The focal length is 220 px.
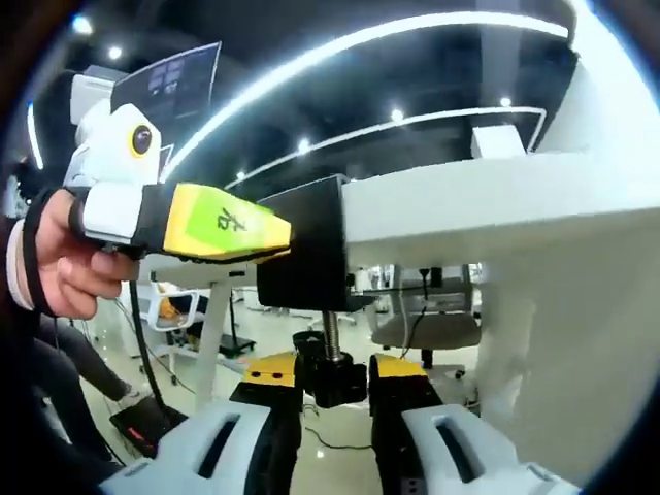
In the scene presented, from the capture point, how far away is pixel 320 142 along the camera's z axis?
329.7 cm

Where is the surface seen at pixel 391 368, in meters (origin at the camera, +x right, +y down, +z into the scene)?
(0.023, 0.054, 0.085)

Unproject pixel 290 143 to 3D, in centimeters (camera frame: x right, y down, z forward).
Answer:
(-82.7, -177.7, 334.7)

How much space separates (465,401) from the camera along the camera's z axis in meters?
0.732

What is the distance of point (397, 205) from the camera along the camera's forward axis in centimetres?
7.7

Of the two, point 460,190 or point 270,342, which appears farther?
point 270,342

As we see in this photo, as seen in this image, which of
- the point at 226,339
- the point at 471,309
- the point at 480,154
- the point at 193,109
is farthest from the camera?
the point at 480,154

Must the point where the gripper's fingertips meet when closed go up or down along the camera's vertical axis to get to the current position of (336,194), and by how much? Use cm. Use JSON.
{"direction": "up", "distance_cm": 7.7}

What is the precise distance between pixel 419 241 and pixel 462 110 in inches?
130.95

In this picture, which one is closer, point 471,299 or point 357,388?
point 357,388

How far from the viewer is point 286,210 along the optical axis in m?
0.098

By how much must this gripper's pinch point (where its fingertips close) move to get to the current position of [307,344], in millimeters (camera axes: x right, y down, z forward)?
(-210, 562, 1158)

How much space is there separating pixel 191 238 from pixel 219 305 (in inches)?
23.36

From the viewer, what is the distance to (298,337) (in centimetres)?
143.8

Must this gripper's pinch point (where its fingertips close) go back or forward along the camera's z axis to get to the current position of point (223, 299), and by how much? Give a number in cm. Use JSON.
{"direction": "forward", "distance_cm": 42.7}

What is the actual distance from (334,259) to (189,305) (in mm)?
1523

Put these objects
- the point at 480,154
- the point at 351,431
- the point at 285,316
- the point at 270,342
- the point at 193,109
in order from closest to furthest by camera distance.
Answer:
the point at 193,109 < the point at 351,431 < the point at 270,342 < the point at 480,154 < the point at 285,316

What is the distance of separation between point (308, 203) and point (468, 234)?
0.217 feet

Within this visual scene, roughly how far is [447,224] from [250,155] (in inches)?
164.42

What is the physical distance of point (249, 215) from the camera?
77mm

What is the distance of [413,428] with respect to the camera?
1.80 inches

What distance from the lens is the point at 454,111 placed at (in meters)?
2.275

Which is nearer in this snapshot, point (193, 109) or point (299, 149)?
point (193, 109)

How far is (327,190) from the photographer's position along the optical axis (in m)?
0.088

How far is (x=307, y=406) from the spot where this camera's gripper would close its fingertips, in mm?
1084

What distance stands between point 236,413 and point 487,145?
343.3 cm

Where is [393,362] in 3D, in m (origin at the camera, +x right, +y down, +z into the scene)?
(0.025, 0.053, 0.089)
